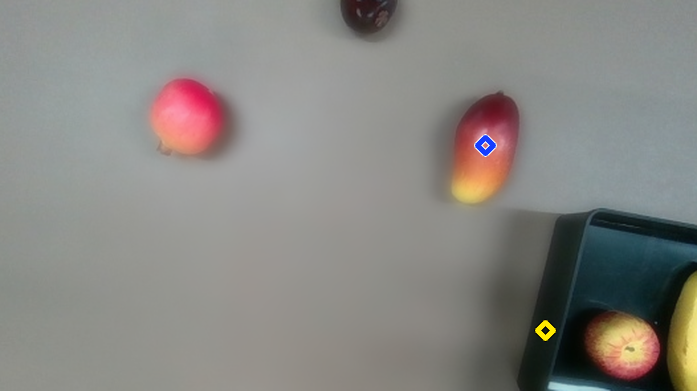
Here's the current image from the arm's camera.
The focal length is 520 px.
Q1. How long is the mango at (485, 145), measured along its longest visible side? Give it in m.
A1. about 0.116 metres

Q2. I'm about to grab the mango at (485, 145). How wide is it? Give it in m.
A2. about 0.063 metres

